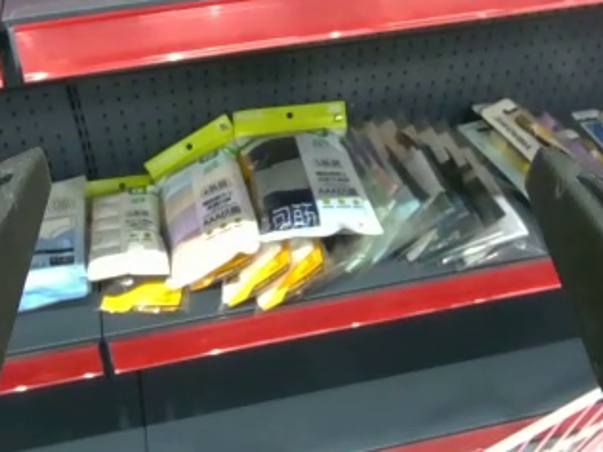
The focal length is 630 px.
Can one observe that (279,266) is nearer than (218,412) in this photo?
Yes

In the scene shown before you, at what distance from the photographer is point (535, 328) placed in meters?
1.222

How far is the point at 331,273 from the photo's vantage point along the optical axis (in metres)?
0.777

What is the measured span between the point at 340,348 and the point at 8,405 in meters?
0.577

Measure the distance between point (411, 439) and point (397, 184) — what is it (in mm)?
461

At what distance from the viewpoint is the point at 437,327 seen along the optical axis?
1188mm

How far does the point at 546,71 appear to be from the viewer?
1039 mm

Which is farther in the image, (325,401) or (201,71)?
(325,401)

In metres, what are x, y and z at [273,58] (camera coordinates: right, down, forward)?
(-0.042, -0.231, 0.864)

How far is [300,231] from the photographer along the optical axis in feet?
2.406

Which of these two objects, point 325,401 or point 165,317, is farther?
point 325,401

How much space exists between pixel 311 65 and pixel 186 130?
20.3 centimetres

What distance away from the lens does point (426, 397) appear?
1.143 m

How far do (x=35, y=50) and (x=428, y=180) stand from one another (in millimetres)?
577

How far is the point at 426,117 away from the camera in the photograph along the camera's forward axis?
1.027m

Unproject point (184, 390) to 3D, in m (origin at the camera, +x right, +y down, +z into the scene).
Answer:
(-0.210, 0.287, 1.099)

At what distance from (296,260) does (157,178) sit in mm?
258

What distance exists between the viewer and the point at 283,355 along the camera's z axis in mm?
1142

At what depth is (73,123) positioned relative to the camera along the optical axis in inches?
32.95

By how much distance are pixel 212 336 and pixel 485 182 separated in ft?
1.458

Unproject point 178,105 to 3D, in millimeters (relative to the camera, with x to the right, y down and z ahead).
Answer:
(-177, -168, 870)
